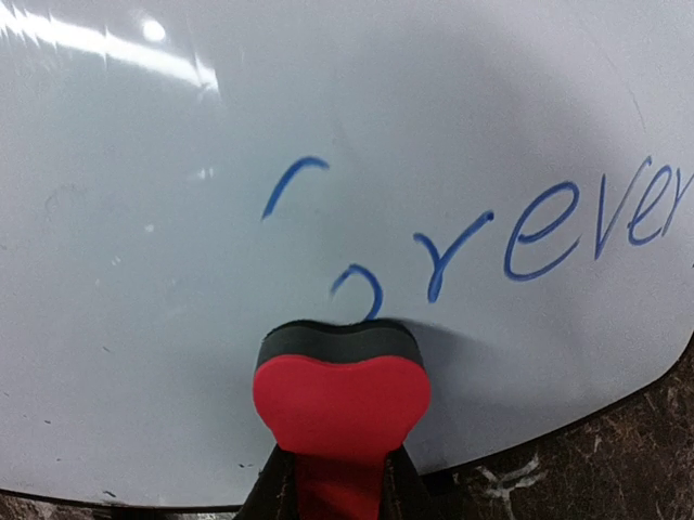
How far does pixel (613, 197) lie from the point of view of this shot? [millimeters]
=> ~84mm
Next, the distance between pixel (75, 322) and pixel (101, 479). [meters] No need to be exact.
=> ~0.08m
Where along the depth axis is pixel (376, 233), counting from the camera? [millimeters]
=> ~80mm
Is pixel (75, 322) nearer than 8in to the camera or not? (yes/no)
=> yes
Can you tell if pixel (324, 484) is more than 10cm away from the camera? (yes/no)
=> no
